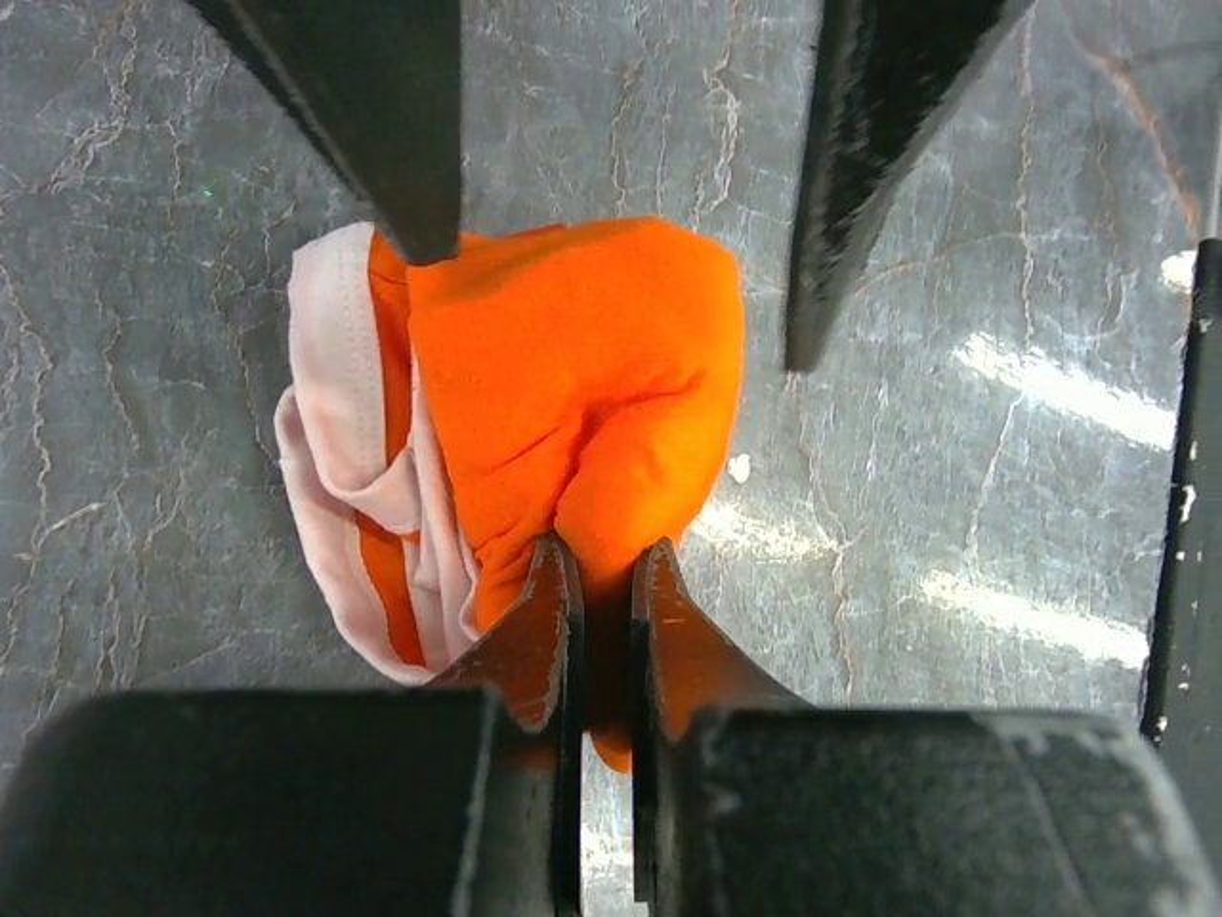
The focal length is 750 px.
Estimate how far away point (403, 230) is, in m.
0.119
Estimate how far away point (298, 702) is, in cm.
3.4
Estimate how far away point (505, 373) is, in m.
0.140
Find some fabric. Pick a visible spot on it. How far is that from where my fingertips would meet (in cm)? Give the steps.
Where the fingertips would meet: at (613, 555), depth ≈ 14.9 cm
Fabric: at (516, 390), depth ≈ 14.0 cm
Ahead = object depth - fingertip depth = 14.0 - 14.9 = -0.9 cm
Right of the fingertips ≈ -1.8 cm
Down from the fingertips ≈ -3.2 cm
Total distance = √(ahead² + right² + down²) = √((-0.9)² + (-1.8)² + (-3.2)²) = 3.8 cm
